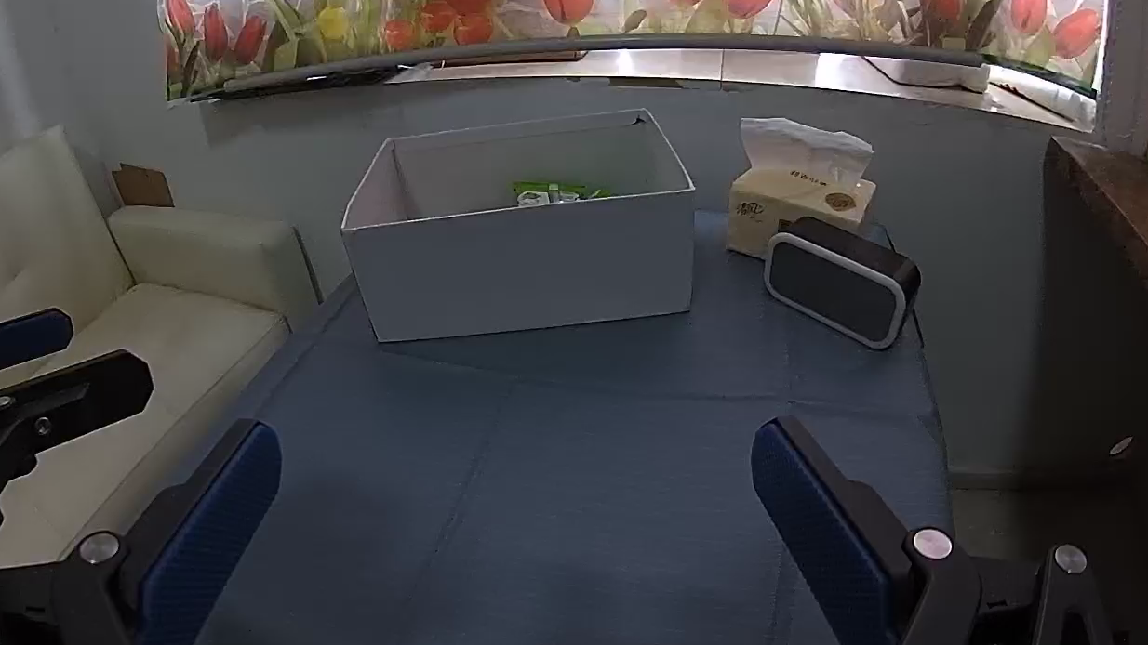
depth at the tissue pack: 473 mm
camera-to-dark speaker distance: 412 mm
the white open box - width: 283 mm
the white open box compared to the cream sofa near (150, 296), nearer: the white open box
depth reading for the blue table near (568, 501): 346 mm
